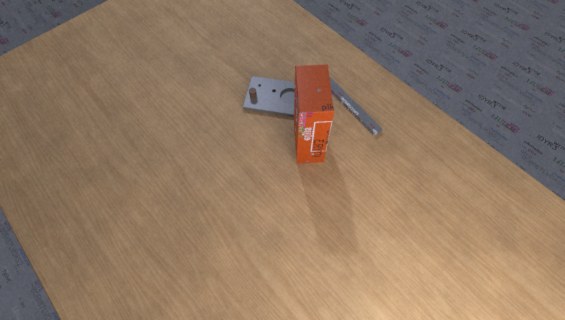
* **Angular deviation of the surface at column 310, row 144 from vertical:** 0°
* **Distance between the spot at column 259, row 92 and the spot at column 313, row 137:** 7 inches
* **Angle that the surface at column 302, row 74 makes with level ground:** 0°
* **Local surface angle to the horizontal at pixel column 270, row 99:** 0°
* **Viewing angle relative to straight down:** 27°
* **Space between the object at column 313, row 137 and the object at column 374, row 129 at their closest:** 2 inches
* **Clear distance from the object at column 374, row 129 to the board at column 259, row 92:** 1 inch
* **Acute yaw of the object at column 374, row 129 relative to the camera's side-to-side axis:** 54°
